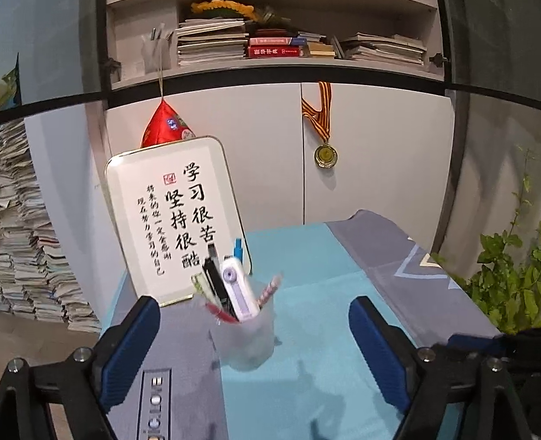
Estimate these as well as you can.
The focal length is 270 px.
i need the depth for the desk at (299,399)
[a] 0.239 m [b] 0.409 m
a
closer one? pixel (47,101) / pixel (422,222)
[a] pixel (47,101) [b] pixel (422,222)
a
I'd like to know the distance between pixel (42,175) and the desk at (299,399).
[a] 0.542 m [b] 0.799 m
b
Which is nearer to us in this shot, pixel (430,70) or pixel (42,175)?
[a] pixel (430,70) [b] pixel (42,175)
b
